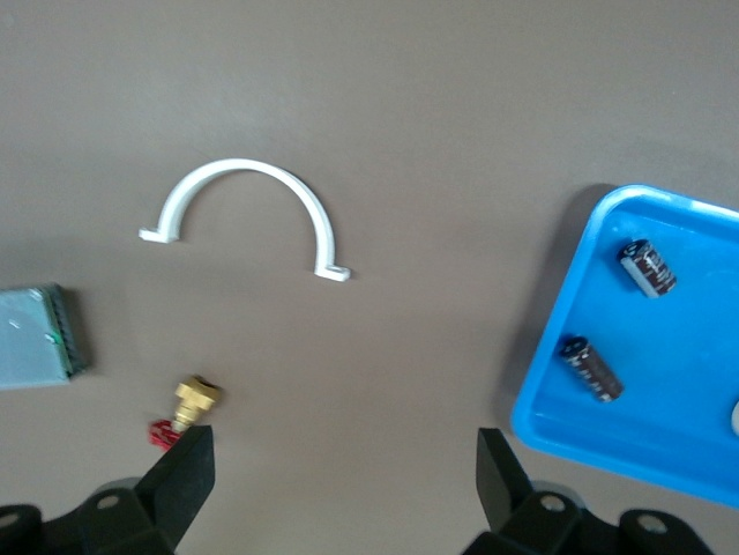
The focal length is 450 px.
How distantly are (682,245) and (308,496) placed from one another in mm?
463

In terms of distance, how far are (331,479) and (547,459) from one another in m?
0.235

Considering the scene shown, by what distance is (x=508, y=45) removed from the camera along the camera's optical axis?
38.3 cm

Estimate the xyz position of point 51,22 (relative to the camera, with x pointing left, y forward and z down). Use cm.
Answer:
(29.3, 40.5, -23.6)

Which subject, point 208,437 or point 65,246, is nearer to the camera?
point 208,437

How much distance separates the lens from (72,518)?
103 millimetres

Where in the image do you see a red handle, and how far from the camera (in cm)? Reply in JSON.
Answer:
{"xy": [164, 434], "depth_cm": 46.3}

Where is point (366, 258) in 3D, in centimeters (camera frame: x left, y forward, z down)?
(0.6, 43.5, -2.3)

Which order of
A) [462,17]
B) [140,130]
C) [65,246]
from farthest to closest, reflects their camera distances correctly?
[65,246] > [140,130] > [462,17]

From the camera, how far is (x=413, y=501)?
1.626 ft

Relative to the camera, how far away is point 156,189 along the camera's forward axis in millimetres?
434

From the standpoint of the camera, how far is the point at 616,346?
1.439 feet

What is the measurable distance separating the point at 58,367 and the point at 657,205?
58.2cm

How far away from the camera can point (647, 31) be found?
37.4cm

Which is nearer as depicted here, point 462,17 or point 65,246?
point 462,17

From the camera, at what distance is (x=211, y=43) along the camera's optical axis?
39.9cm

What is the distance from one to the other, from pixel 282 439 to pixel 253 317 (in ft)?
0.466

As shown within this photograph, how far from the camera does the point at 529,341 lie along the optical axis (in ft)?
1.458
